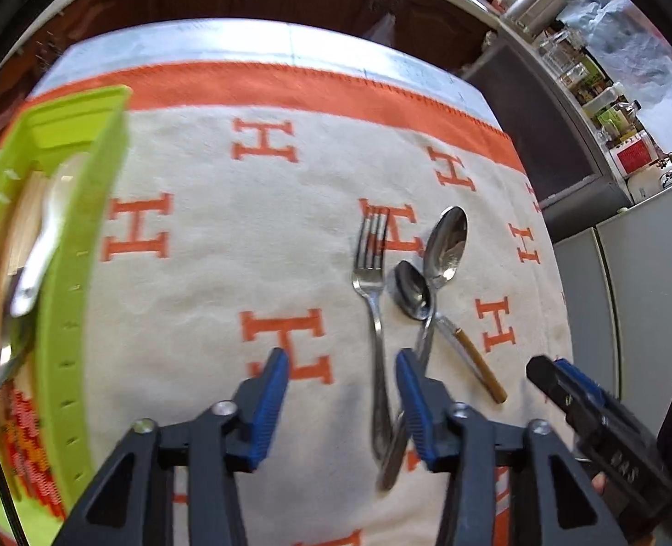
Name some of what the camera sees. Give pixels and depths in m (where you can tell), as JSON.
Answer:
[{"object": "overlapping spoons", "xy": [431, 267], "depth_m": 0.189}, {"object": "green tray", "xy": [87, 231]}, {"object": "fork", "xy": [375, 295], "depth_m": 0.181}]

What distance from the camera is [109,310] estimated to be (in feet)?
0.41

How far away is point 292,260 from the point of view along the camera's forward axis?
6.75 inches

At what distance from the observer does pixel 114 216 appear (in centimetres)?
13.9

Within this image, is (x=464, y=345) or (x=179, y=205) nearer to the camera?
(x=179, y=205)

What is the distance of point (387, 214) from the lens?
206 millimetres

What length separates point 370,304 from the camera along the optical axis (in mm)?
180

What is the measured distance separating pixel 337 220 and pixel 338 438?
0.14 m

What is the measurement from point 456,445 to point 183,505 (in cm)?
15.6

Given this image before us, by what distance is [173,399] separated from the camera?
0.12 meters

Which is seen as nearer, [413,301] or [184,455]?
[184,455]

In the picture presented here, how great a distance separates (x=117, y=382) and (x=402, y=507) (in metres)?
0.20

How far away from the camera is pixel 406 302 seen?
0.601ft

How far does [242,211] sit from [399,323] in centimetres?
12.6

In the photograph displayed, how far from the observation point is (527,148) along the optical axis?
1.924 ft

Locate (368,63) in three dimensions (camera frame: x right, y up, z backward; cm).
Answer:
(4.0, 26.4, -28.2)

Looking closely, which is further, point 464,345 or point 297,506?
point 464,345

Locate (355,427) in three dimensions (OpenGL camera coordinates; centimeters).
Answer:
(1.2, -9.4, -15.3)
